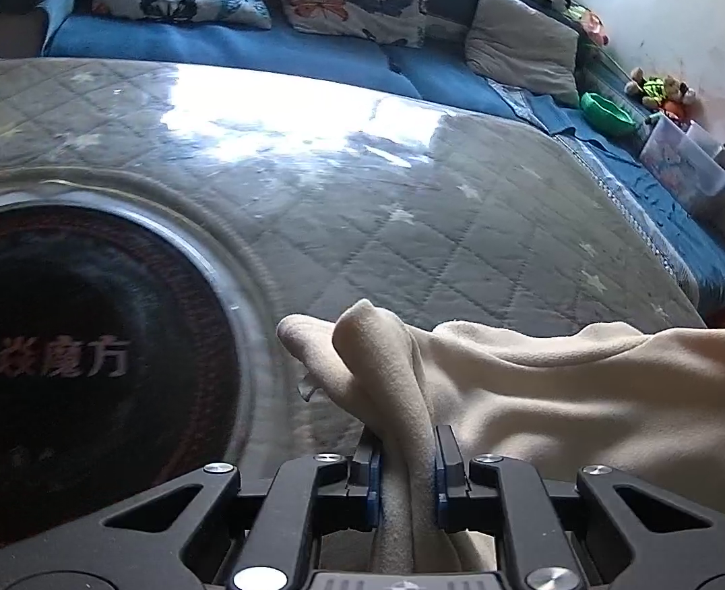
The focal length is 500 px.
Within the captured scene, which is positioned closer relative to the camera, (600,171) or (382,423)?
(382,423)

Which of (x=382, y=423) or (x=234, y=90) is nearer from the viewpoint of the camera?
(x=382, y=423)

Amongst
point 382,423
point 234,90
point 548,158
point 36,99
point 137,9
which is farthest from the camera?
point 137,9

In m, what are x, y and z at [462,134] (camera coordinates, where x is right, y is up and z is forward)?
(0.113, 0.186, 0.552)

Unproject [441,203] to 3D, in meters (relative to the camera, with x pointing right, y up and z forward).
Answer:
(0.068, 0.079, 0.428)

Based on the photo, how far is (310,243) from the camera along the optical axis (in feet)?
1.102

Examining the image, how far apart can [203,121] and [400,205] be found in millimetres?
184

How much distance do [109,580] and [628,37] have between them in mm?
2944

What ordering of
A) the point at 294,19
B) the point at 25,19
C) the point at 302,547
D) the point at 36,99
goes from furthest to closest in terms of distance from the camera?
the point at 294,19
the point at 25,19
the point at 36,99
the point at 302,547

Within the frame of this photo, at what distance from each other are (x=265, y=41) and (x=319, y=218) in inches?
51.56

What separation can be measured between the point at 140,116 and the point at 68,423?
27.4 cm

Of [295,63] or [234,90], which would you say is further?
[295,63]

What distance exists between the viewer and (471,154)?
1.718 feet

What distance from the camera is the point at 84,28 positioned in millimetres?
1105

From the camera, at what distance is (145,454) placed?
0.207 metres

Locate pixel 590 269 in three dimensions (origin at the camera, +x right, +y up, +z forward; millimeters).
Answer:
(220, 26, 450)

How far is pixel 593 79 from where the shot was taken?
2.195 metres

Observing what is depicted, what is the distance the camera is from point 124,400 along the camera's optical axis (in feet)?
0.724

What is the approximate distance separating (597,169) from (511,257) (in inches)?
57.50

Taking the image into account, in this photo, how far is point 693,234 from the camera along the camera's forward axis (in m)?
1.562

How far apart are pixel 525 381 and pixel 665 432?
7.1 centimetres

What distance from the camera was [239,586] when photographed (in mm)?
58

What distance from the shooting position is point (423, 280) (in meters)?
0.349
